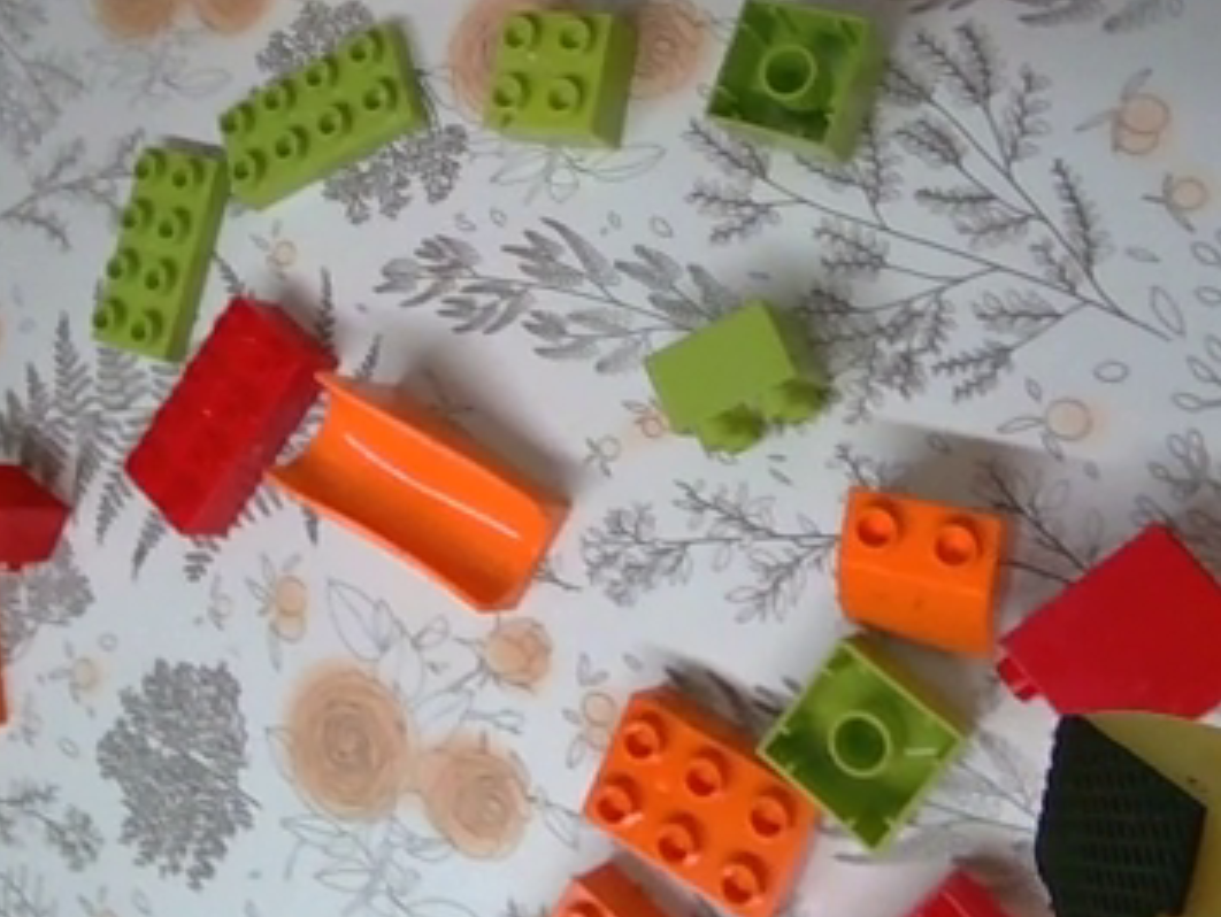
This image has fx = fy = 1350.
Find the distance between the green brick near column 864, row 739 and the camera. Answer: About 0.286 m.
teleop here, will the green lego near column 801, row 67 fit between the pads at 0.02 m open? Answer yes or no. Answer: No
Does the long orange plastic brick near column 688, row 791 surpass 0.03 m in width? Answer yes or no. Answer: Yes
depth of the green lego near column 801, row 67 Answer: It's roughly 0.322 m from the lens.
